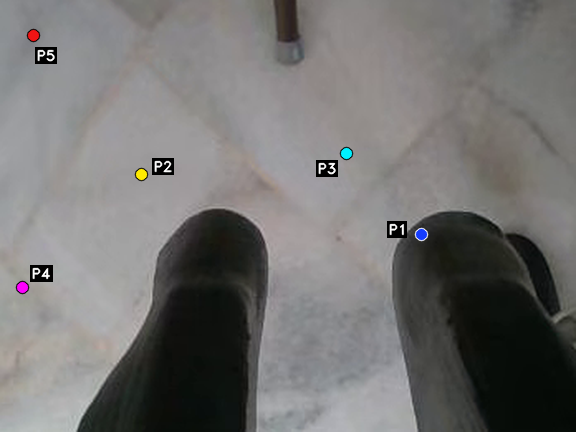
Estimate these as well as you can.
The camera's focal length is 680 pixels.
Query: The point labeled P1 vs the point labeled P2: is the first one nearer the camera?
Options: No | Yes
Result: Yes
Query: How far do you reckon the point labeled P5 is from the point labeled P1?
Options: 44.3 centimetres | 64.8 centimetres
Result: 64.8 centimetres
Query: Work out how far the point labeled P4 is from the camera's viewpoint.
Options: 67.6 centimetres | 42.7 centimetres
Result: 67.6 centimetres
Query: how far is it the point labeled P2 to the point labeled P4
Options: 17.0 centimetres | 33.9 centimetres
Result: 17.0 centimetres
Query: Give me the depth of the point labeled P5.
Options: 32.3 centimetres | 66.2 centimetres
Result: 66.2 centimetres
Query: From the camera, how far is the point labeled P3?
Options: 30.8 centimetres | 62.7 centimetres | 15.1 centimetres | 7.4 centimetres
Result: 62.7 centimetres
